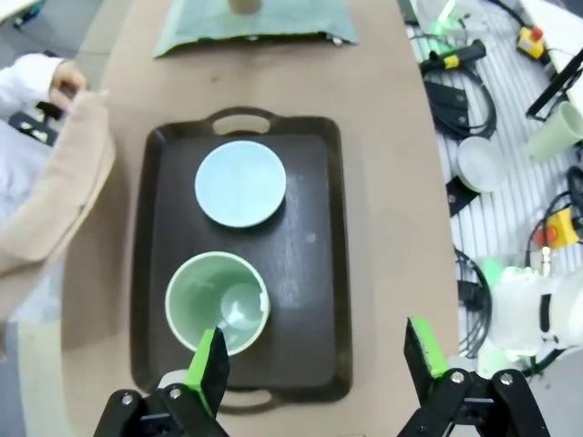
Q: Checking: how far is the dark tray at column 318, row 254 from my camera right now?
A: 435 millimetres
Q: What's the distance from my viewpoint to the point at column 419, row 217?
A: 450 millimetres
Q: I need the actual distance from the dark tray at column 318, row 254 to the point at column 126, row 285, not the on-screen one.
A: 276 millimetres
Q: In this photo, does the point at column 145, row 46 lie less than 300 millimetres from the point the shot was taken from?
A: no
Q: Estimate, in the real 3D scene, the distance from the point at column 309, row 353 to the point at column 259, row 38.
A: 529 millimetres
Q: How far does the point at column 83, row 57 lie from the point of view of this shot?
A: 1572 millimetres
